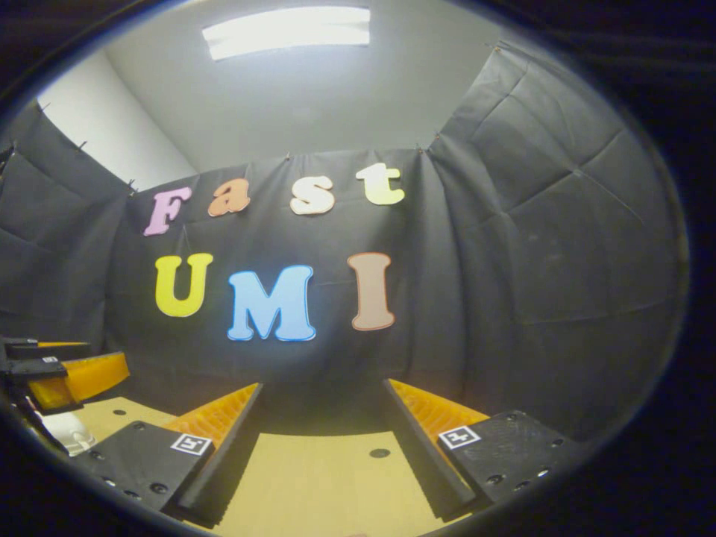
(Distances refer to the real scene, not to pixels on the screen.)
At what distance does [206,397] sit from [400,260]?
2.855 ft

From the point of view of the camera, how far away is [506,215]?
0.639 meters

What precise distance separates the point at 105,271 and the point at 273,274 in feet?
3.071

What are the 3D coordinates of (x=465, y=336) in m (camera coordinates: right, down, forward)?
(0.378, 0.247, 0.754)

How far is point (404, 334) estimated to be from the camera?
77.9cm

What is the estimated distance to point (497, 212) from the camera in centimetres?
67.8

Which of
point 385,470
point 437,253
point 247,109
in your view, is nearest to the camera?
point 385,470

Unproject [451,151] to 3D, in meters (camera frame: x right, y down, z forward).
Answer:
(0.411, -0.554, 0.868)

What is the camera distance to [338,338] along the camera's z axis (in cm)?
74.1

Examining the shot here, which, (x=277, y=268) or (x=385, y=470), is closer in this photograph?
(x=385, y=470)

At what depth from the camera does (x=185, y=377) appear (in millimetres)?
618

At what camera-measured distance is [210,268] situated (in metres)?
0.784

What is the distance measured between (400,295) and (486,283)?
0.299 meters

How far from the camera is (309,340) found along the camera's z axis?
727 mm

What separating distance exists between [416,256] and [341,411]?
0.644m

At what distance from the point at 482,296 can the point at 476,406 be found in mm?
416

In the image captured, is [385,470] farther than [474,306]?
No

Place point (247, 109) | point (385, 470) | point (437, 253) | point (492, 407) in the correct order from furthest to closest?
point (247, 109)
point (437, 253)
point (492, 407)
point (385, 470)

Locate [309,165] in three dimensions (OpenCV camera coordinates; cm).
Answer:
(-18.8, -51.2, 96.6)

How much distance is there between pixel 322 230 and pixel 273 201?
0.247m

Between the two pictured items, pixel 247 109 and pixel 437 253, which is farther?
pixel 247 109

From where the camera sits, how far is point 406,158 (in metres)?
1.011

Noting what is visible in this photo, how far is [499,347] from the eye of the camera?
619mm
